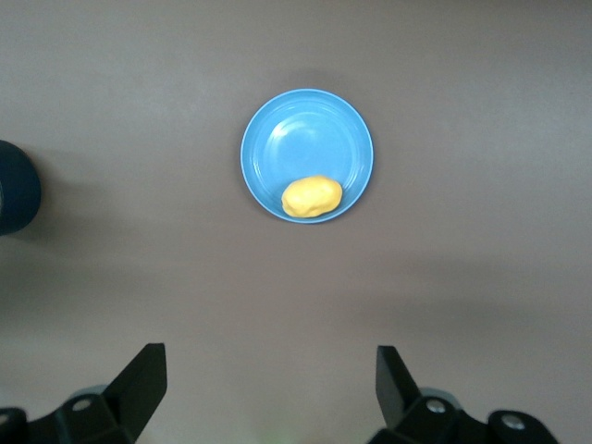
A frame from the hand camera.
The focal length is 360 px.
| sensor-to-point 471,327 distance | 59.6cm |
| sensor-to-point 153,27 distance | 54.0cm |
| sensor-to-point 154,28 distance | 54.0cm |
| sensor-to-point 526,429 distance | 9.2cm |
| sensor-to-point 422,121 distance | 54.4cm |
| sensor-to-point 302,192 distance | 51.9cm |
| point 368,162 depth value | 53.8cm |
